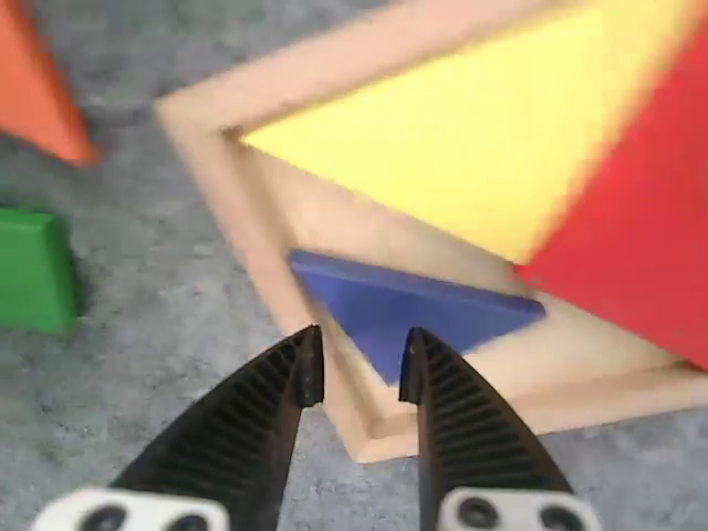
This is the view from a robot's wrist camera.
What's the extra depth of pixel (x=589, y=274) beyond pixel (x=690, y=44)? 1.0 inches
what depth is pixel (x=262, y=80) at 4.4 inches
depth of pixel (x=428, y=202) 4.8 inches
How far is pixel (x=589, y=274) located from pixel (x=483, y=299)? 1.1 inches
